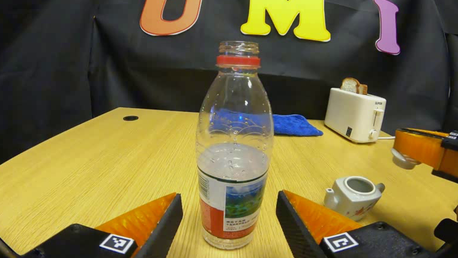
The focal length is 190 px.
Measure the width of the bottle at pixel [235, 130] from the image.
2.0 in
The bottle at pixel [235, 130] is how far from the camera?
4.5 in
